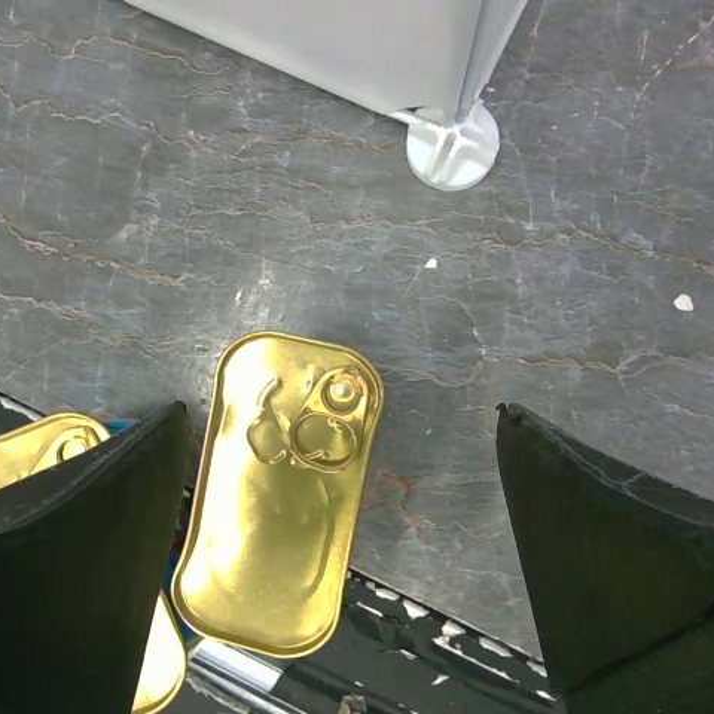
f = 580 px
Operator: The tin located at (296, 402) — real length? (in centimeters) A rough figure will do. Return JSON.
Robot: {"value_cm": 10}
Operator: In this picture, how far from the camera is the tin located at (296, 402)? (in centimeters) A rough figure will do. Return JSON.
Robot: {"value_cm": 19}
Operator: 9.8cm of clearance, enough for the tin located at (296, 402)? Return JSON.
Robot: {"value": true}
